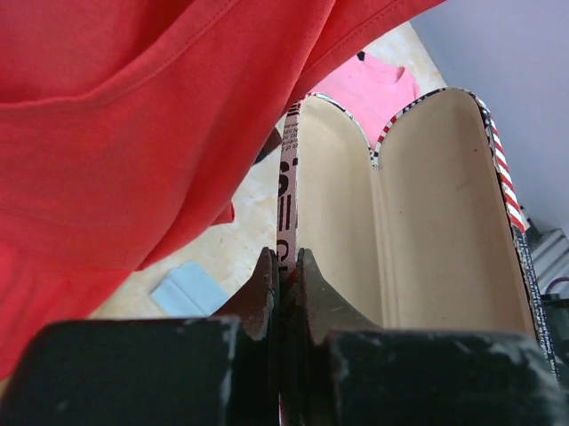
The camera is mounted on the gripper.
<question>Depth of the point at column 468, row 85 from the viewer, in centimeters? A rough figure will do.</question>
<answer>Roughly 76 cm from the viewpoint.</answer>
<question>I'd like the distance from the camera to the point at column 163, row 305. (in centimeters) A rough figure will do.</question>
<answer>40 cm.</answer>
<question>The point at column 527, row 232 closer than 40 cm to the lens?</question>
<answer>no</answer>
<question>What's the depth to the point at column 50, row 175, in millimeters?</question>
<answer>It's 197 mm away.</answer>
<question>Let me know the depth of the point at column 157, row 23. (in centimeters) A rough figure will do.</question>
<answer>13 cm or so.</answer>
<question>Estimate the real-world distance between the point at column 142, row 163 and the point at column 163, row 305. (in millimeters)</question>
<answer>It's about 253 mm.</answer>
